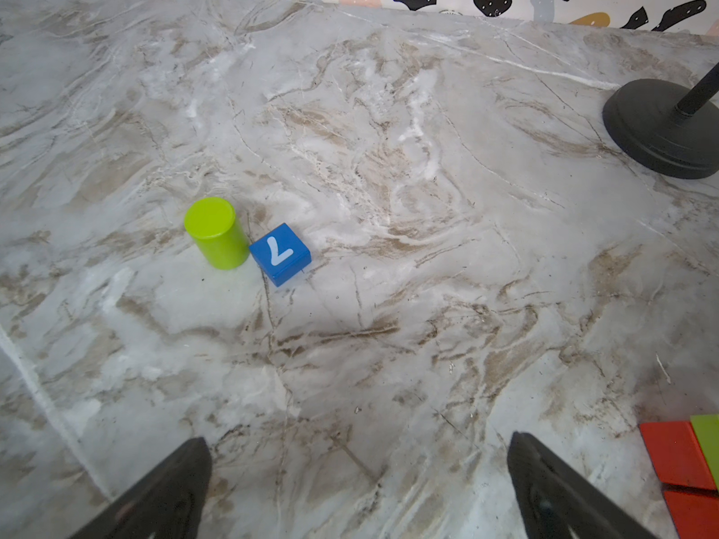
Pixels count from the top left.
Query: Please say which way the lime green cylinder must be moved horizontally for it to be centred in this photo.
Result: Right
Query: Is the lime green cylinder too big across to fit between gripper fingers set to 5.7 cm?
Result: No
Query: Does the dark blue block seen at (x=281, y=253) measure more than 1 cm in width?
Result: Yes
